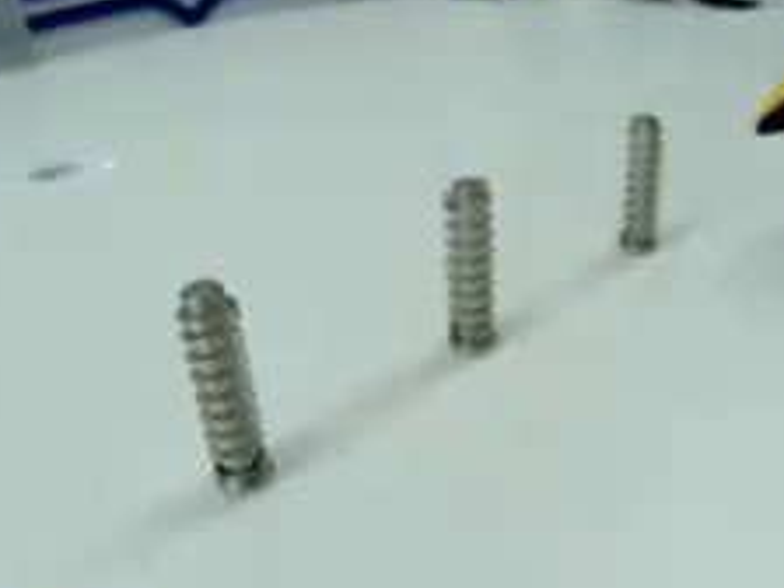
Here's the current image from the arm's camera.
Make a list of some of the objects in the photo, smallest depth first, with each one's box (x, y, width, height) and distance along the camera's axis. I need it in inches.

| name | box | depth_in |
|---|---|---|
| metal spring | [178, 280, 95, 214] | 6.7 |
| metal spring | [444, 178, 53, 176] | 9.0 |
| metal spring | [620, 116, 42, 140] | 12.4 |

